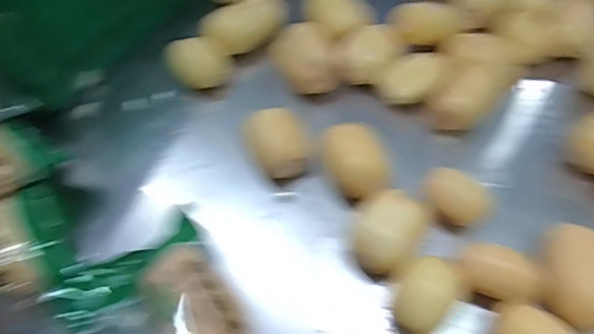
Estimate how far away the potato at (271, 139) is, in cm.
59.8
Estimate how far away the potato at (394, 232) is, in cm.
52.8
